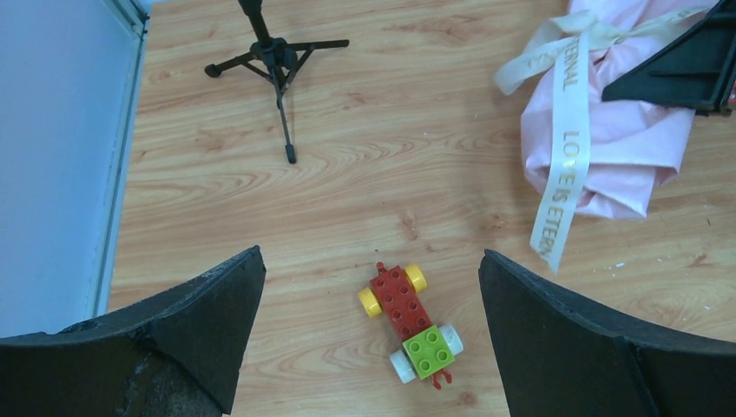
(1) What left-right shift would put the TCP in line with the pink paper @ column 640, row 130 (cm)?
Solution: My estimate is 20.3 centimeters right.
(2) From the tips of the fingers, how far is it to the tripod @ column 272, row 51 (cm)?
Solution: Around 34.1 centimeters, I'd say.
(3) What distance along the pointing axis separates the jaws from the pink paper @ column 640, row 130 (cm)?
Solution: 14.7 centimeters forward.
